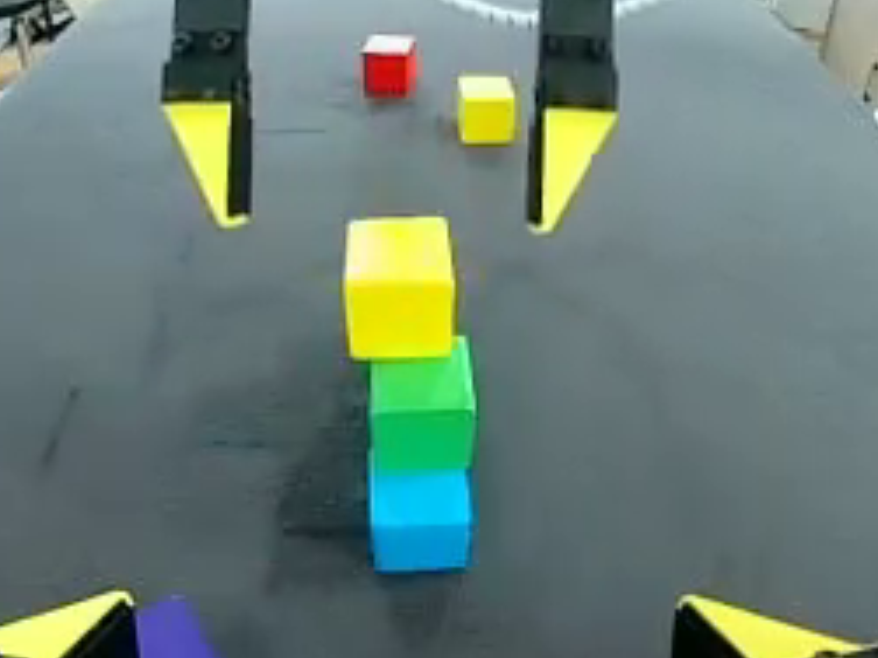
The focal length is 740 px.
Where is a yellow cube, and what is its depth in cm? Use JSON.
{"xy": [393, 253], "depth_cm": 21.2}
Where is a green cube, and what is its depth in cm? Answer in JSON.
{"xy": [418, 393], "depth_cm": 21.2}
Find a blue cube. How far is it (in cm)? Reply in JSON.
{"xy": [418, 512], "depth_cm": 21.7}
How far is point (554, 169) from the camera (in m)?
0.200
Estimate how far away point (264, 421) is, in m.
0.283
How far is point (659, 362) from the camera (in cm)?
30.0
